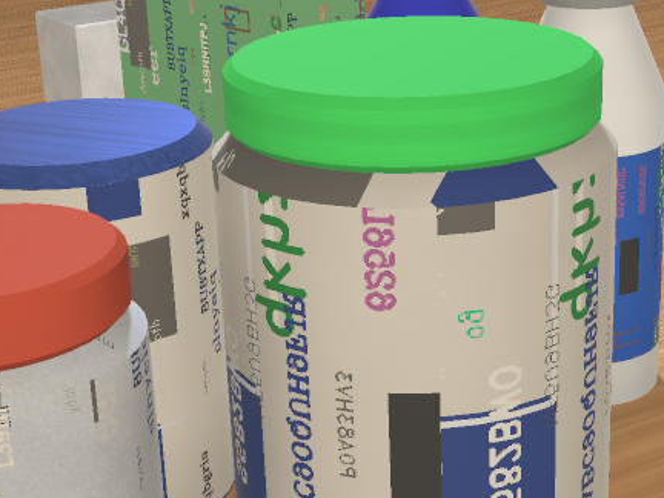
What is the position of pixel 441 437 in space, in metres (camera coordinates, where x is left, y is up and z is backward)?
(-0.022, -0.037, -0.285)

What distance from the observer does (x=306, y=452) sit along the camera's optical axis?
0.295m

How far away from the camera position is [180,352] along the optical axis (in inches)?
14.97

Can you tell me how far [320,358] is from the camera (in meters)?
0.285

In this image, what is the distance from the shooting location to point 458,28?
0.322 m

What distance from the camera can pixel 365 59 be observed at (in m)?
0.297

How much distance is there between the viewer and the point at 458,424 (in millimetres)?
285

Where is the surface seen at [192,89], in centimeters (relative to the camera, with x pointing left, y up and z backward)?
(5.0, 5.7, -51.7)

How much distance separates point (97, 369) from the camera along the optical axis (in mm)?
281

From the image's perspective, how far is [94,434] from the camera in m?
0.283
